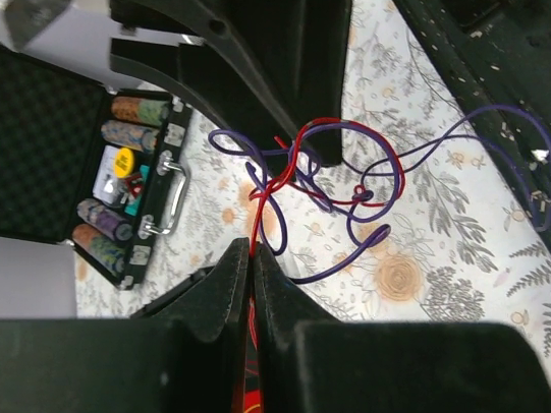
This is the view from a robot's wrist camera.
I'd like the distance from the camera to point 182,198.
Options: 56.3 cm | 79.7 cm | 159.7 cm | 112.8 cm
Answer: 56.3 cm
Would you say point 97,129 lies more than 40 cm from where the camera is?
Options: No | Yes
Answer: Yes
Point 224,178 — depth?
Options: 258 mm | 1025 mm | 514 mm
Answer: 514 mm
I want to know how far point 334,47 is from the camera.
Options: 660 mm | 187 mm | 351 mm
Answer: 187 mm
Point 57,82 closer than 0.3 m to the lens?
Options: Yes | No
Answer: No
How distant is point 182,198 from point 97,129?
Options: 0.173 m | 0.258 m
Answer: 0.258 m
